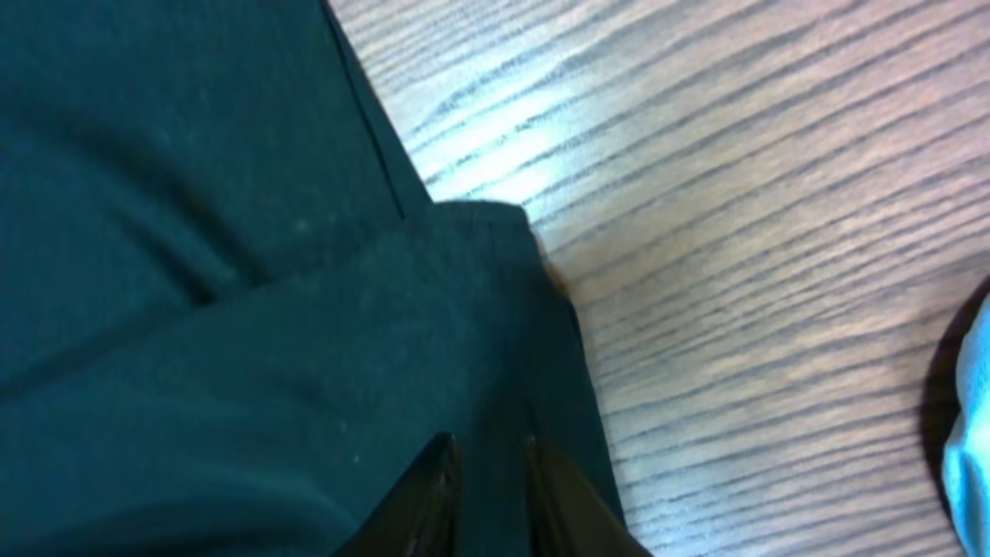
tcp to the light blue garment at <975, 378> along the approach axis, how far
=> 4.6 cm
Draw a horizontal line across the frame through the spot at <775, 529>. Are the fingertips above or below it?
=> above
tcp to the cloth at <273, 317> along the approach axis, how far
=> 8.7 cm
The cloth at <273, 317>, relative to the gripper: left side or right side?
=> left
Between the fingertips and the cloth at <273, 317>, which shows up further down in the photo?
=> the fingertips
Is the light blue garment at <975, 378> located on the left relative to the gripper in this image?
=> no
